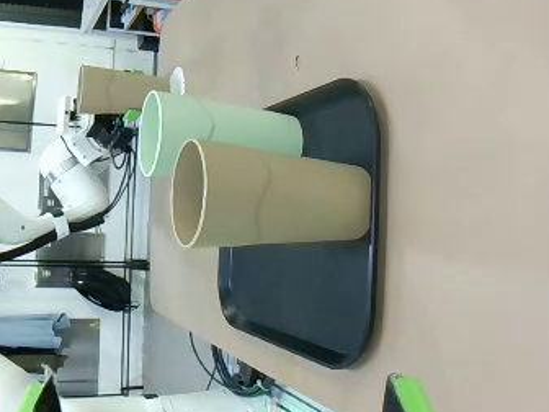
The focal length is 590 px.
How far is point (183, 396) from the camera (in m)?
1.02
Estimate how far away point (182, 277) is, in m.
0.98
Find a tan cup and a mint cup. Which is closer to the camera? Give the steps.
Tan cup: at (234, 195), depth ≈ 43.1 cm
Mint cup: at (172, 118), depth ≈ 54.4 cm
Compare the depths: 43.1 < 54.4
Closer to the camera: tan cup
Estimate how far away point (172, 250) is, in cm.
104.5
